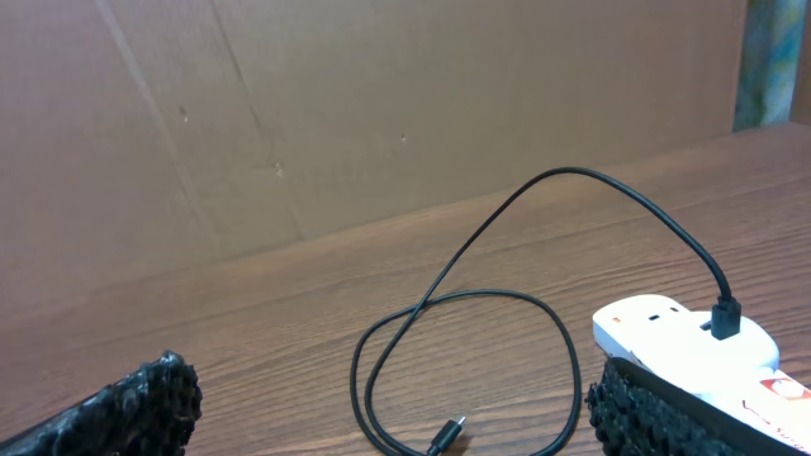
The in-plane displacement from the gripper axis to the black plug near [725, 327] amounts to 0.182 m to the right and 0.076 m down.
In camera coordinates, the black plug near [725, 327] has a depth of 0.230 m.
